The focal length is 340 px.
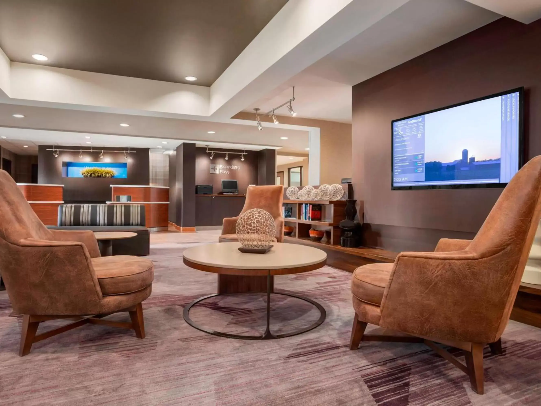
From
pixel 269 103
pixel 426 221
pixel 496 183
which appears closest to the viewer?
pixel 496 183

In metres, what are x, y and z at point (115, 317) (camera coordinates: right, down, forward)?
(-1.17, 0.86, 2.50)

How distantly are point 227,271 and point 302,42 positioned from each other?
231 cm

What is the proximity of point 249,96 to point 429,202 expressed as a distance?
2.78 m

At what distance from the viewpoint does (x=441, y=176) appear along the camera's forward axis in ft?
11.8

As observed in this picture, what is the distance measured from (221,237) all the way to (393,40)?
289 centimetres

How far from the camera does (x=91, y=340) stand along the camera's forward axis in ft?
6.84

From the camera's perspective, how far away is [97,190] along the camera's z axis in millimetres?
11009

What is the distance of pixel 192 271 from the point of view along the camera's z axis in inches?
165

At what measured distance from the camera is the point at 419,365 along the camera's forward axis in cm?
187

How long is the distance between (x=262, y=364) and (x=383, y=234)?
3.08 metres

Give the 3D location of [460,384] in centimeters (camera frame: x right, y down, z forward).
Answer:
(93, 89, 170)

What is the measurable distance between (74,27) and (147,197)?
240 inches

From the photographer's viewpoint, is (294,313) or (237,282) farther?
(237,282)

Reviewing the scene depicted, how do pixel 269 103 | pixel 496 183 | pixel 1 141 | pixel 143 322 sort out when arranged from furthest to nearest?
pixel 1 141 → pixel 269 103 → pixel 496 183 → pixel 143 322

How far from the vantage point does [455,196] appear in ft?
11.5

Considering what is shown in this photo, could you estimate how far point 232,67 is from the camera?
4.78m

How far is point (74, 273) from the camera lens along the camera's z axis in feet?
6.09

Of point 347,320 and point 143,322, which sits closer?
point 143,322

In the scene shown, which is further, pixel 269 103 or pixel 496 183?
pixel 269 103

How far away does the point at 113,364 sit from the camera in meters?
1.79

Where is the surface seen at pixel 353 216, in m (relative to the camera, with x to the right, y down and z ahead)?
(1.16, 0.19, 4.79)

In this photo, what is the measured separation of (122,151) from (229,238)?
876 centimetres
